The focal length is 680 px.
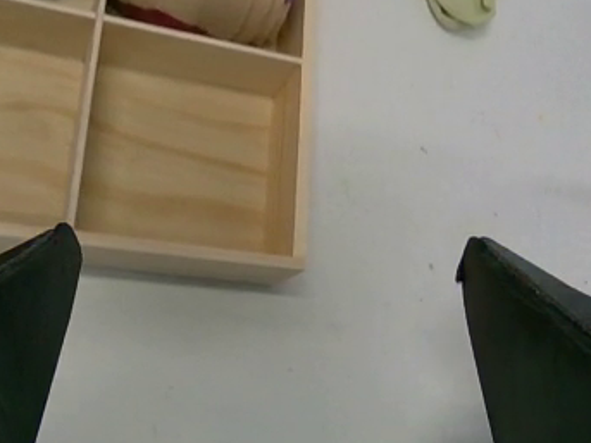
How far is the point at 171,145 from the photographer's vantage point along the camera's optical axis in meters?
0.371

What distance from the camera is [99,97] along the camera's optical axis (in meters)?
0.361

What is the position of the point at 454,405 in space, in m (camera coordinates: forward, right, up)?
(0.405, 0.093, -0.108)

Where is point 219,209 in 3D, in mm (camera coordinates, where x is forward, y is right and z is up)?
(373, -42, 7)

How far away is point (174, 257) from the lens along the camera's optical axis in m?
0.317

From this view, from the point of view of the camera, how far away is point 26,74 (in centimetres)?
35.0

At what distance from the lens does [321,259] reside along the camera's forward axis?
15.50 inches

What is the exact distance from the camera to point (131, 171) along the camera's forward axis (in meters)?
0.360

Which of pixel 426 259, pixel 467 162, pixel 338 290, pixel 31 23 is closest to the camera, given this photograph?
pixel 31 23

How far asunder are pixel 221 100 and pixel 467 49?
0.193 metres

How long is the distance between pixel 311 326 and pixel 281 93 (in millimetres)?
133

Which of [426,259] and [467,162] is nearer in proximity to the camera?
[426,259]

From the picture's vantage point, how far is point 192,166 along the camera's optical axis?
0.372 m

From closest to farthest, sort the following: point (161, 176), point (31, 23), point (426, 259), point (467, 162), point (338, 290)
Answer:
point (31, 23) < point (161, 176) < point (338, 290) < point (426, 259) < point (467, 162)

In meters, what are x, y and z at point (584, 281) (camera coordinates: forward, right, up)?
(0.463, 0.198, -0.041)

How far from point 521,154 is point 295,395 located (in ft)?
0.760

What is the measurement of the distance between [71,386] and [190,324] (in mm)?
65

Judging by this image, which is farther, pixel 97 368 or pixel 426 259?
pixel 426 259

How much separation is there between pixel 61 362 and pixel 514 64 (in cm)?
36.2

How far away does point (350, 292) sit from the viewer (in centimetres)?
39.7

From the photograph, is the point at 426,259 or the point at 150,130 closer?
the point at 150,130

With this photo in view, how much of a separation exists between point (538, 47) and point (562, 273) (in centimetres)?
17.0

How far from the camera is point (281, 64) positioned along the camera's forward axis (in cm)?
36.1
